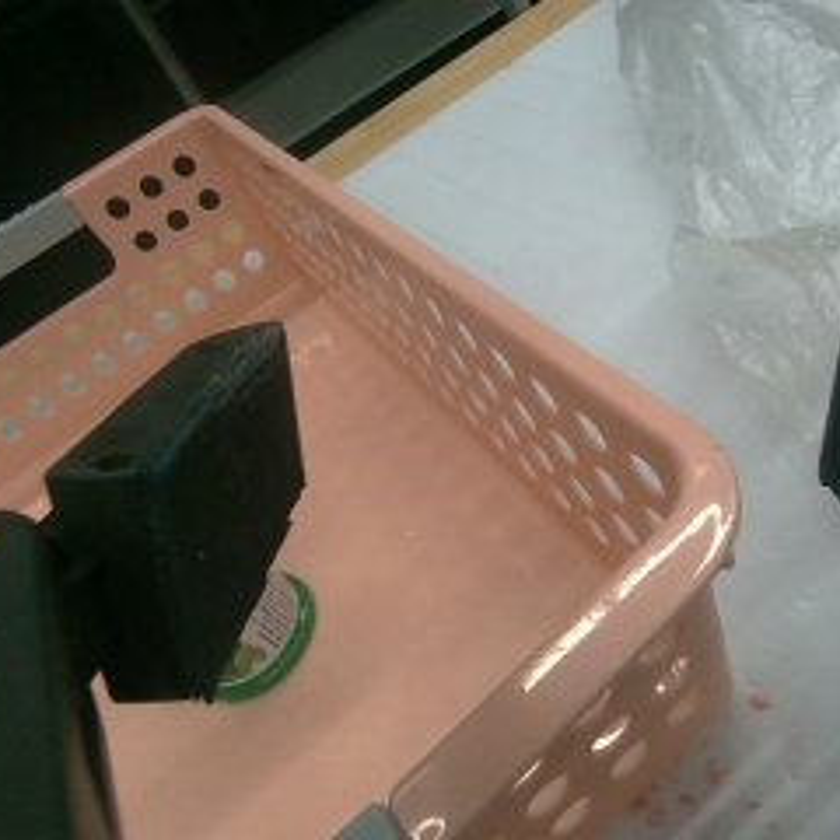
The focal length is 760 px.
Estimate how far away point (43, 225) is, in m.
0.284
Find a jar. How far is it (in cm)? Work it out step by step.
Position in the image: (274, 635)
Endpoints: (243, 702), (303, 583)
Size in pixels = √((303 - 243)² + (702 - 583)²) = 133 px
True size ≈ 3.5 cm
Depth = focal length × true size / size in pixels = 760 × 3.5 / 133 = 20.0 cm
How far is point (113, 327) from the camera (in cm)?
31.1
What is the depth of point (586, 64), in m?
0.398
